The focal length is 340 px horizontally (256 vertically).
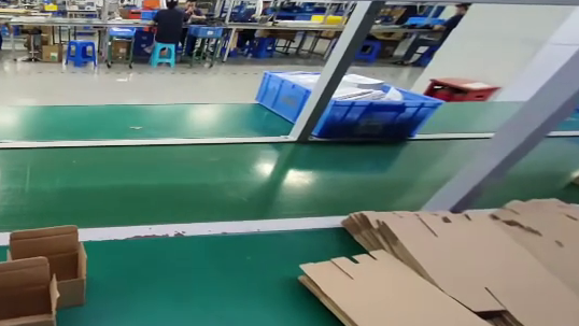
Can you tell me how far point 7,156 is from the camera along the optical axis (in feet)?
2.565

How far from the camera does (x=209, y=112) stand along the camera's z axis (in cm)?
531.5

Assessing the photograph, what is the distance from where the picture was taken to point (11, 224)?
3.043 ft

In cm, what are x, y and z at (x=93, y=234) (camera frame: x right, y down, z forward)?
(-31.0, 18.0, 55.6)

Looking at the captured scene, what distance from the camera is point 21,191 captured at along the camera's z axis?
2.865ft

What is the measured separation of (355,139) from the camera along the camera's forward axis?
1459mm

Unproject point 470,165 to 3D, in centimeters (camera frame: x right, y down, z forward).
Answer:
(30.0, 0.2, 93.5)

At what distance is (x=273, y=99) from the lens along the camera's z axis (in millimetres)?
1531

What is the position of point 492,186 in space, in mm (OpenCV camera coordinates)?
(361, 60, 1033)

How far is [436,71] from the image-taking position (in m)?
4.362

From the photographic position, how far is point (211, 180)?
1.183m

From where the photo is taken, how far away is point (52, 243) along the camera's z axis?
0.378 meters
